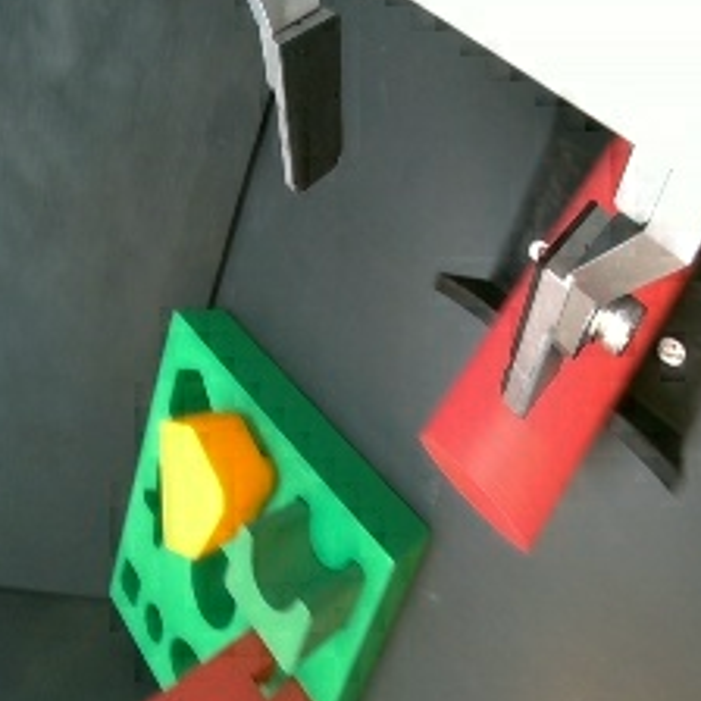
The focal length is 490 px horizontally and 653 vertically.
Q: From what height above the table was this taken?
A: The camera is at 29 centimeters.
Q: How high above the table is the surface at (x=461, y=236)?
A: Its height is 0 centimeters.
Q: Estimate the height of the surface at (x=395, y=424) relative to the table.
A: Its height is 0 centimeters.
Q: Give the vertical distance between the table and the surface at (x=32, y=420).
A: Its height is 9 centimeters.
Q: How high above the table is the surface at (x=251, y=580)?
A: Its height is 10 centimeters.
